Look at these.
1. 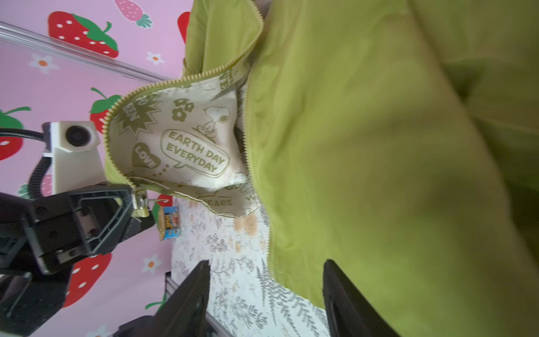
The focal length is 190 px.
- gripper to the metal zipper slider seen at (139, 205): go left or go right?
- left
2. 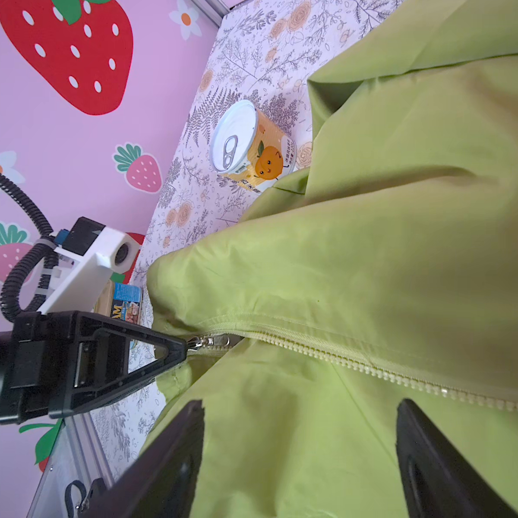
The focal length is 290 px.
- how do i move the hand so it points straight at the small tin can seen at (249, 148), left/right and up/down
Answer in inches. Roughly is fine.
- left 2 inches / up 2 inches
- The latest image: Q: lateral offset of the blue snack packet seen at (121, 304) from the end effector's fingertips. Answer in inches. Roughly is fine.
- left 11 inches
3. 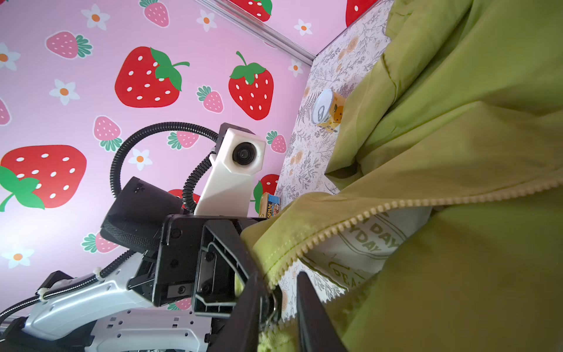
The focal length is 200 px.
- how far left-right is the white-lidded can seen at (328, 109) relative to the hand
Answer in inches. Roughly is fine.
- right 4 inches
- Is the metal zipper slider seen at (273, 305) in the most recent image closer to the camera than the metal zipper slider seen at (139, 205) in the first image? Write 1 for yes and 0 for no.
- 1
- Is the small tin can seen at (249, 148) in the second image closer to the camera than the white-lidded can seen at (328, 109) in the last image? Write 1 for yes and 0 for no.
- 1
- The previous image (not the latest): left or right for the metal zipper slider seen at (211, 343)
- left
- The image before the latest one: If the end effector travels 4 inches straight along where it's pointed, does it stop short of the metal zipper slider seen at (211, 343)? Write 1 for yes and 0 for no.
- 1
